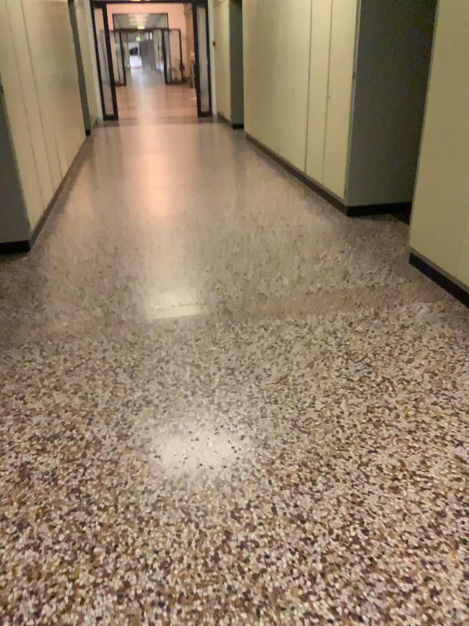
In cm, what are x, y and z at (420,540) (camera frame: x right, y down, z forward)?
(57, 72, 160)

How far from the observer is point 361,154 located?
14.5 feet

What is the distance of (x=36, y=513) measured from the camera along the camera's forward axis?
172 cm

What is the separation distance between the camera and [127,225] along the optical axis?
4.56 metres

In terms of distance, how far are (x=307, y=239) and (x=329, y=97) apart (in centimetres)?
154

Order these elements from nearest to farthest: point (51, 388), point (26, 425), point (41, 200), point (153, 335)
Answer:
1. point (26, 425)
2. point (51, 388)
3. point (153, 335)
4. point (41, 200)

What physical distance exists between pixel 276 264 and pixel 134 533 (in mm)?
2359

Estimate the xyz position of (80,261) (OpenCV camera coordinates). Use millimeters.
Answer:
(-1125, -327, 3836)

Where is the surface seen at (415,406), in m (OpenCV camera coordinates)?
(0.76, 0.42, 2.19)

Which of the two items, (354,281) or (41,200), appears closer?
(354,281)

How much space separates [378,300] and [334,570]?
1.87 meters

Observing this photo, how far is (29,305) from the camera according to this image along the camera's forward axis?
3.16 m

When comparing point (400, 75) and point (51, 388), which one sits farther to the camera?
point (400, 75)

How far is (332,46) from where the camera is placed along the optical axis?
466cm

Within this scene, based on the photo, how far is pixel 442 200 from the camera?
307cm

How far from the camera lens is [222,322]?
2922mm

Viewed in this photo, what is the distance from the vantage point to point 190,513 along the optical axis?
5.64ft

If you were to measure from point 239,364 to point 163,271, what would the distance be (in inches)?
51.3

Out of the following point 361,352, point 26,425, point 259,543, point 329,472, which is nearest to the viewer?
point 259,543

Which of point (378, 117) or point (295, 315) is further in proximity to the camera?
point (378, 117)

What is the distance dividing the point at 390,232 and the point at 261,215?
3.73 feet

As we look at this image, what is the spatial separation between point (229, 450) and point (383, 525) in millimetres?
614

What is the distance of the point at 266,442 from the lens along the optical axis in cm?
203
